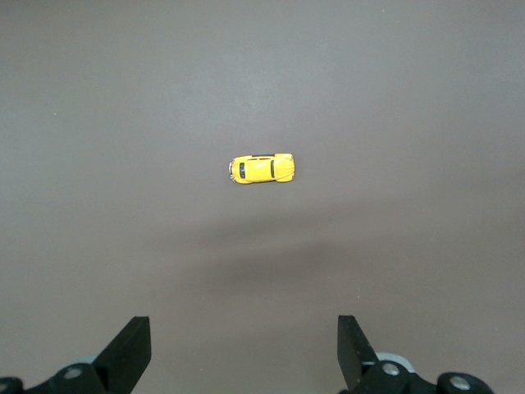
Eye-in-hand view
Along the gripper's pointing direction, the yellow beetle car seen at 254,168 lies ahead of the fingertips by 0.37 m.
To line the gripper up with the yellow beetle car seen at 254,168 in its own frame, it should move 0.01 m to the left and 0.08 m up.
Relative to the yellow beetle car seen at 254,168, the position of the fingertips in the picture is lower.
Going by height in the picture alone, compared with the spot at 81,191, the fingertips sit lower.
